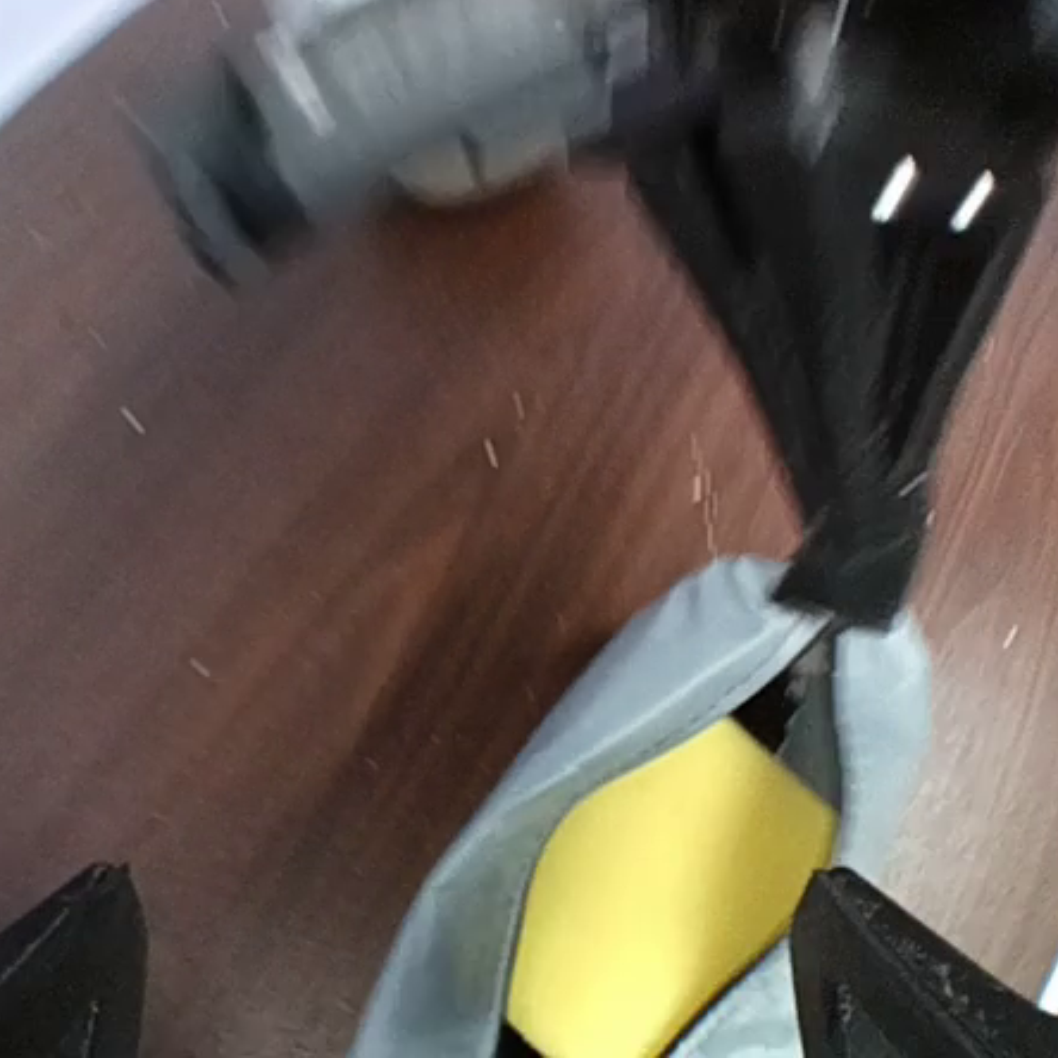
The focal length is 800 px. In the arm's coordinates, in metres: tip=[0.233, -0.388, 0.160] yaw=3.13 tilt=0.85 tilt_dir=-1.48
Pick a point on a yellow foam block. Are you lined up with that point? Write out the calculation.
Yellow foam block: at (675, 873)
Where the gripper would land if it went straight down: (503, 898)
Offset right in the image: about 0.035 m
Offset up in the image: about 0.004 m
Image right, in the arm's axes = (cos(yaw), sin(yaw)) = (cos(3.13), sin(3.13)) = (-1.000, 0.012)
Image up, in the arm's axes = (-sin(yaw), cos(yaw)) = (-0.012, -1.000)
Move = offset right * image right + offset up * image up = 0.035 * (-1.000, 0.012) + 0.004 * (-0.012, -1.000) = (-0.035, -0.004) m
Goal = tip + move = (0.233, -0.388) + (-0.035, -0.004) = (0.198, -0.392) m
Distance to move = sqrt((-0.035)^2 + (-0.004)^2) = 0.035 m
Lined up (within 0.02 m)? 0.035 >= 0.02, so no
